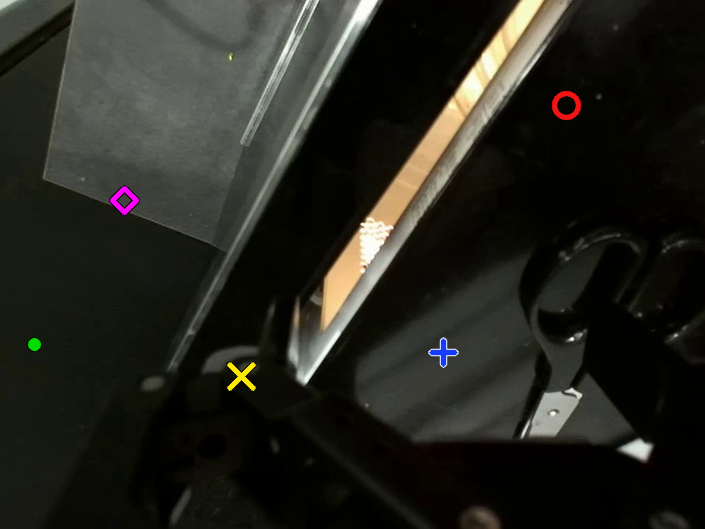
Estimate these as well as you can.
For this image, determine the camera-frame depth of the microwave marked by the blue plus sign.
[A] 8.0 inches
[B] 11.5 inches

A

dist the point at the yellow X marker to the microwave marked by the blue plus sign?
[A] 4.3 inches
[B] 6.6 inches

A

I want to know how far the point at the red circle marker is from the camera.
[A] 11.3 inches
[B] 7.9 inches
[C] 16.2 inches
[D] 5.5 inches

D

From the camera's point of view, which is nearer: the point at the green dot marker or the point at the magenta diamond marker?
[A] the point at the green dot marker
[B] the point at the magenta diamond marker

A

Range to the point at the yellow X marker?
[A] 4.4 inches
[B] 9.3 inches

A

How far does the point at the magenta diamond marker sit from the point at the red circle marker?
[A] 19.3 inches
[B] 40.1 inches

A

